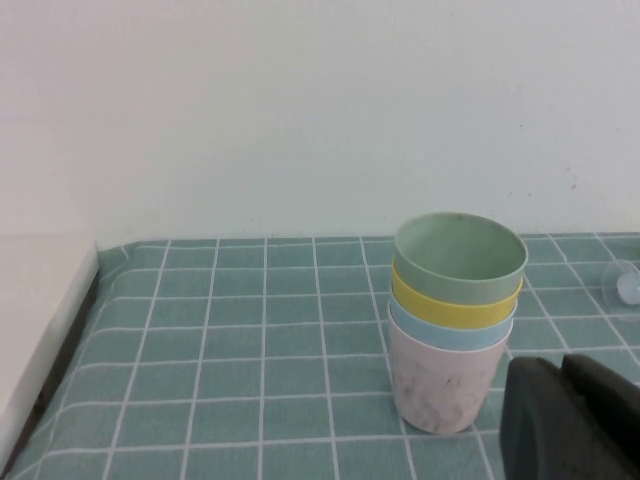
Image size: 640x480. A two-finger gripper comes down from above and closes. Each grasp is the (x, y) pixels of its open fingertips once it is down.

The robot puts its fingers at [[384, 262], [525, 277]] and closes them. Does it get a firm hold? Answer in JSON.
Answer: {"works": true}

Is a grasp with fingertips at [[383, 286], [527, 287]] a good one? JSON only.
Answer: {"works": true}

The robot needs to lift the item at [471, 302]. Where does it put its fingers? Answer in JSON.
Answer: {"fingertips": [[383, 273], [528, 295]]}

